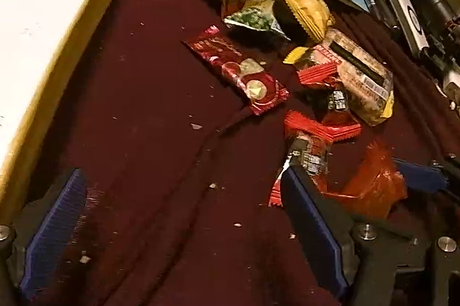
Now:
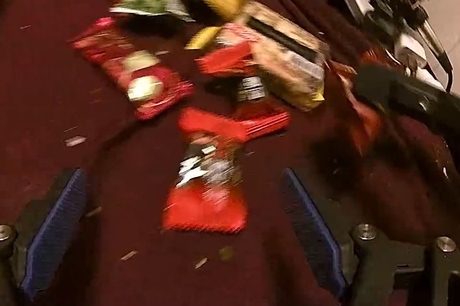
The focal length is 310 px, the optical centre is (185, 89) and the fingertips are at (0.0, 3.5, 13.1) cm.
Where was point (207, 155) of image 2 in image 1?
[304, 150]
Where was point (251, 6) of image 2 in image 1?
[333, 33]
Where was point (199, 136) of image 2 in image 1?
[299, 134]
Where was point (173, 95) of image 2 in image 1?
[276, 99]
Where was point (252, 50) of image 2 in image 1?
[336, 69]
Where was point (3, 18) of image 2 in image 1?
[119, 13]
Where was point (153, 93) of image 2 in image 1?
[259, 95]
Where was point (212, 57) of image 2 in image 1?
[305, 72]
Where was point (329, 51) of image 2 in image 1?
[393, 79]
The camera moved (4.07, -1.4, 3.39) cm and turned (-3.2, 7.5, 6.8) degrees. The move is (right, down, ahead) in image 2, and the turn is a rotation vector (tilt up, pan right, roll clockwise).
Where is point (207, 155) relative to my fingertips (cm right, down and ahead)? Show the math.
In image 1: (304, 150)
Lens distortion: too large to triangulate
Depth by eye: about 15.5 cm
Right of the camera = (x - centre x) * depth / focal length = (207 - 185) * 15.5 / 310 = 1.1 cm
Down from the camera = (y - centre y) * depth / focal length = (155 - 89) * 15.5 / 310 = 3.3 cm
Offset = (right, down, depth) - fingertips = (1.1, 3.3, 15.5) - (0.0, 3.5, 13.1) = (1.1, -0.2, 2.4) cm
Between the fingers? no
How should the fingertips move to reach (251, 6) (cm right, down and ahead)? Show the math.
In image 1: (333, 33)
Lens distortion: too large to triangulate
Depth by eye: about 23.2 cm
Right of the camera: about 5.2 cm
Down from the camera: about -6.5 cm
Offset = (right, down, depth) - fingertips = (5.2, -6.5, 23.2) - (0.0, 3.5, 13.1) = (5.2, -10.0, 10.1) cm
Between the fingers? no
